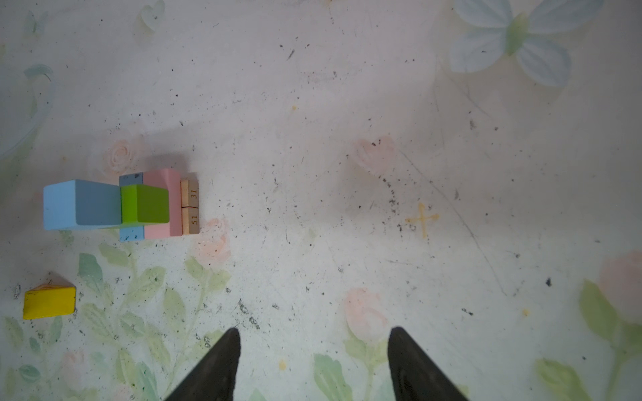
the blue cube at (81, 204) left-right relation to gripper: left
the light blue brick at (132, 233) left-right relation to gripper: left
the pink brick at (166, 177) left-right relation to gripper: left
the green brick at (143, 199) left-right relation to gripper: left
TCP to the pink brick at (166, 177) along tool axis (cm): 13.9
